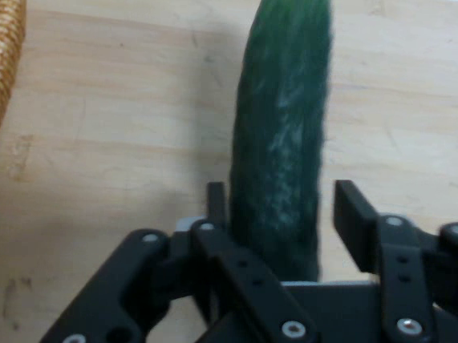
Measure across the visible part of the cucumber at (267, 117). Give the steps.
Physical span ≈ 3.1 cm
Edge pixels: (236, 116), (322, 121)
Span in pixels = √((322 - 236)² + (121 - 116)²) = 86 px
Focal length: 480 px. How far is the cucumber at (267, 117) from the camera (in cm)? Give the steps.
Distance = focal length × physical span / span in pixels = 480 × 3.1 / 86 = 17.3 cm
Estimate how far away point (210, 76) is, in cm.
26.3
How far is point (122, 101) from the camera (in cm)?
25.0
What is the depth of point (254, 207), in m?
0.167
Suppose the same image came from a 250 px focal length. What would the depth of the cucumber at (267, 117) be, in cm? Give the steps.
Distance = focal length × physical span / span in pixels = 250 × 3.1 / 86 = 9.0 cm
